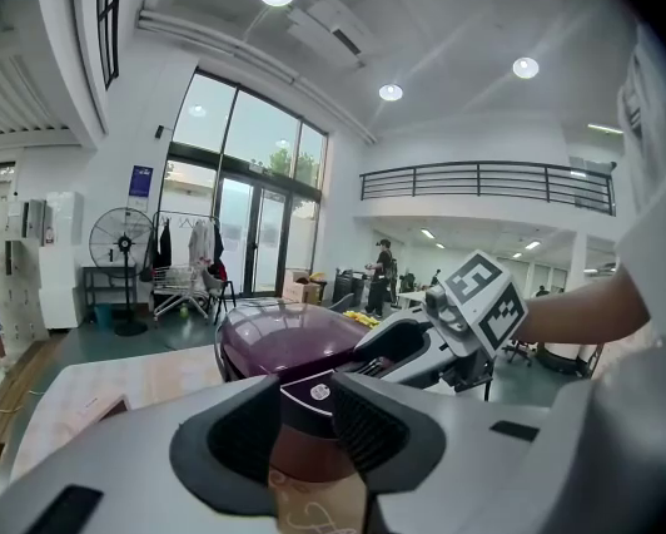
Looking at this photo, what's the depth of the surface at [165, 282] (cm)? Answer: roughly 213.2 centimetres
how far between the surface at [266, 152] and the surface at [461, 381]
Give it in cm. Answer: roughly 453.9 centimetres
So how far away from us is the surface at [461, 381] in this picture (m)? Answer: roughly 0.178 metres
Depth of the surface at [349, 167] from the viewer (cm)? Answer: roughly 514.3 centimetres
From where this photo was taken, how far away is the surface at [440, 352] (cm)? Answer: roughly 17.6 centimetres
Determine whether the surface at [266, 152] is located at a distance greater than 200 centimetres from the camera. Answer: yes
